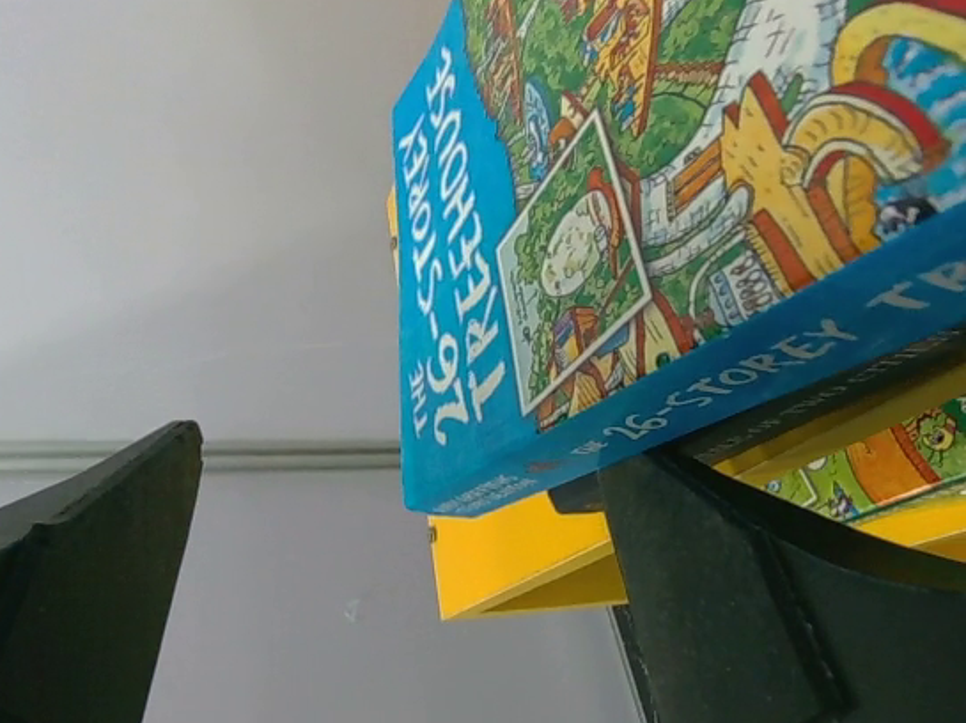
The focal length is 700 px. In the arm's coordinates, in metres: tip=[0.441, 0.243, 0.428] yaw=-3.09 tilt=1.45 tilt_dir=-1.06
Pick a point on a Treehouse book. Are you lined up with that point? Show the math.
Treehouse book: pixel (679, 146)
Going straight down, the gripper lands at: (405, 440)
Gap right in the image ≈ 0.074 m
Gap up in the image ≈ 0.032 m
Image right, in the arm's axes = (cos(yaw), sin(yaw)) = (cos(-3.09), sin(-3.09)) = (-0.999, -0.052)
Image up, in the arm's axes = (-sin(yaw), cos(yaw)) = (0.052, -0.999)
Move = gap right · image right + gap up · image up = 0.074 · (-0.999, -0.052) + 0.032 · (0.052, -0.999) = (-0.072, -0.036) m
Goal = tip + move = (0.441, 0.243) + (-0.072, -0.036) = (0.369, 0.207) m
Distance to move = √((-0.072)² + (-0.036)²) = 0.080 m
Lined up (within 0.02 m)? 0.080 ≥ 0.02, so no
